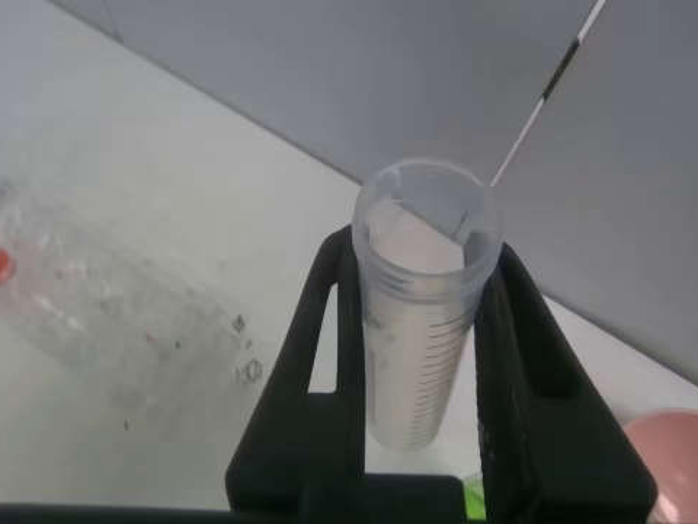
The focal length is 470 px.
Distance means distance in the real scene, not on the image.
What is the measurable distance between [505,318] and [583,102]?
0.699 ft

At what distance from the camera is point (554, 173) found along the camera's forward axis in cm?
30.3

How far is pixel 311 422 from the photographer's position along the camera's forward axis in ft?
0.245

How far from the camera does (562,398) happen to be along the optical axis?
3.07 inches

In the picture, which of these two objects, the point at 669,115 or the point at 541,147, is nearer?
the point at 669,115

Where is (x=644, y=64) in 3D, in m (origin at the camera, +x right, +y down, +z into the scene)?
(0.144, -0.096, 0.221)

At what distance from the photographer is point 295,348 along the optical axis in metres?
0.089

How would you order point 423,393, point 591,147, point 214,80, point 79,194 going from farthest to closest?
point 214,80 > point 79,194 > point 591,147 > point 423,393

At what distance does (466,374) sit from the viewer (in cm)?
36.9

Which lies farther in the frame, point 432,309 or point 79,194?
point 79,194

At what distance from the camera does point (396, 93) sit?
13.12 inches

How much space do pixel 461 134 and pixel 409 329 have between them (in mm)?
248

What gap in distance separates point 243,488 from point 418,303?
53mm

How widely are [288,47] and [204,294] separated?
7.94 inches

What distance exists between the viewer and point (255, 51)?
386mm

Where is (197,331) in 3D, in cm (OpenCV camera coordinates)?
(-11.5, 5.3, 36.6)

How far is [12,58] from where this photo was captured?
48.8 cm

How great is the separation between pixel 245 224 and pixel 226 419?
6.40 inches

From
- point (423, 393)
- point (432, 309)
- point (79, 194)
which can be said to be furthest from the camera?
point (79, 194)

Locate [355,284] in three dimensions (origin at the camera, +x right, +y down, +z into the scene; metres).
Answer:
(0.002, 0.005, 0.108)

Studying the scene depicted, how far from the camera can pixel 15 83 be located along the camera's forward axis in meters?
0.475

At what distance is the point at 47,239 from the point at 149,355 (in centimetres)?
13.4

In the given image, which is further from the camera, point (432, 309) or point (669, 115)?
point (669, 115)
